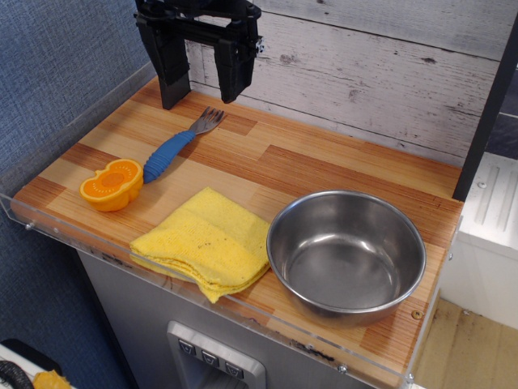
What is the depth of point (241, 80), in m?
0.343
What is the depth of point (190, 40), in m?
0.331
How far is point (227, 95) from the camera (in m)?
0.335
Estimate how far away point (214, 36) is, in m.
0.317
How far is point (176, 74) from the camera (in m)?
0.368
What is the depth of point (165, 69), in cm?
35.5
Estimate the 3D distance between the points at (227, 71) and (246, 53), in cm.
1.7
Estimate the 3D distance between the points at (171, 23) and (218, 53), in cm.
4.5
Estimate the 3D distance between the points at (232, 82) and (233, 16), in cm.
4.4
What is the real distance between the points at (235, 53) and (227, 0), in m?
0.033
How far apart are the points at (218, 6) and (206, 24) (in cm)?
2.6
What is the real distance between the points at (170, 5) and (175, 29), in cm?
2.4
